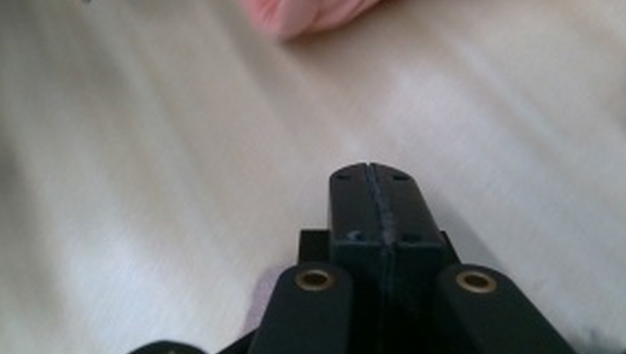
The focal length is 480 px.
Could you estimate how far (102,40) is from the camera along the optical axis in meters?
0.16

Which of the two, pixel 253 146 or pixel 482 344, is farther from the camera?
pixel 253 146

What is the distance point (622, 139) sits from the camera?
116 millimetres

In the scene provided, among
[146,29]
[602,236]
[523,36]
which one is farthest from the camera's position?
[146,29]

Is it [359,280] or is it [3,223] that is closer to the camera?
[359,280]

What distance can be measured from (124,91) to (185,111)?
0.02 m

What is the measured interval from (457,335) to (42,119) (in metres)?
0.14

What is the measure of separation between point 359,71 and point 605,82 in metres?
0.07

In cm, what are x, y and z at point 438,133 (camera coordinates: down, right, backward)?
(-1.2, 3.3, -12.5)

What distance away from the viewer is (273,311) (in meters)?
0.06

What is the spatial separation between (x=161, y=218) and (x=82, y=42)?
0.07 m

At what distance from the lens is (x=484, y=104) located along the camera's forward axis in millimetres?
125

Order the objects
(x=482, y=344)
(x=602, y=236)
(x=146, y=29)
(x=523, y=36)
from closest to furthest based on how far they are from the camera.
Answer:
(x=482, y=344), (x=602, y=236), (x=523, y=36), (x=146, y=29)

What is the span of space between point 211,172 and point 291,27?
44mm

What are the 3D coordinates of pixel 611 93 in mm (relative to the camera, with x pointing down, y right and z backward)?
(-22, 77, -121)

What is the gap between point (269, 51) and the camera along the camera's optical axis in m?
0.14

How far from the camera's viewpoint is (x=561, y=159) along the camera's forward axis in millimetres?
116

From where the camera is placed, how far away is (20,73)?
6.21 inches

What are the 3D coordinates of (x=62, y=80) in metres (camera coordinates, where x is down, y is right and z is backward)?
(-0.031, -0.080, -0.153)

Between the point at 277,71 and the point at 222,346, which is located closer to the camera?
the point at 222,346

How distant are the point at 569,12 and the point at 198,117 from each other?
11.0 cm

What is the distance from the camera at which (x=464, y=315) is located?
0.06 meters

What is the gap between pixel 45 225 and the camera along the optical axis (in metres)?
0.13
